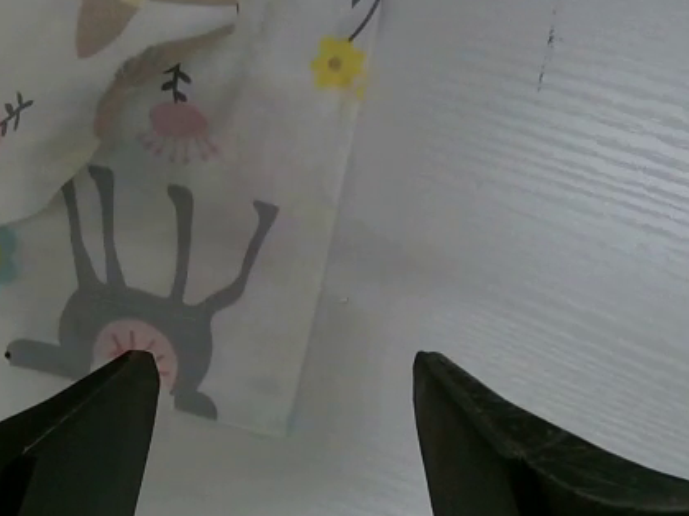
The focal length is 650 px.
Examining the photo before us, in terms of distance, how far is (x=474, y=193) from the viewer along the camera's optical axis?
179mm

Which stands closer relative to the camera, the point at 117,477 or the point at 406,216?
the point at 117,477

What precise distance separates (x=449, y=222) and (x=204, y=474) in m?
0.11

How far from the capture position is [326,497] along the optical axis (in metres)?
0.19

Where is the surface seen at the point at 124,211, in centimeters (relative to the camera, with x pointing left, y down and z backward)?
(6.6, -1.4, -19.0)

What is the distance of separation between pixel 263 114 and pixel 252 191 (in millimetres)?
22

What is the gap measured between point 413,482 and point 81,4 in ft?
0.56

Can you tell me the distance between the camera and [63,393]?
10.9cm

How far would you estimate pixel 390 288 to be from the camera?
0.606ft

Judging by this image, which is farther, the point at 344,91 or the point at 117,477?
the point at 344,91

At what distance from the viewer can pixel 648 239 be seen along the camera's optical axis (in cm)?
17.6

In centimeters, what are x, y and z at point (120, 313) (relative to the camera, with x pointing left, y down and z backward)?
(6.9, 1.7, -19.5)

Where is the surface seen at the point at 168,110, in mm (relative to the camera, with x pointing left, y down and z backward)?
(51, -42, -185)

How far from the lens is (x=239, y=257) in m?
0.19

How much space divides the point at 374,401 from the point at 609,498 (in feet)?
0.42

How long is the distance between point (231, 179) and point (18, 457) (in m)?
0.12

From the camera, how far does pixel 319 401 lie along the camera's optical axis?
0.19 metres

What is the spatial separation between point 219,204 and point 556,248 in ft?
0.31

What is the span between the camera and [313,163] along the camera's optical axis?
7.20 inches

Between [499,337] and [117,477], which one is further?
[499,337]

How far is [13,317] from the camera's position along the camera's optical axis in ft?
0.65
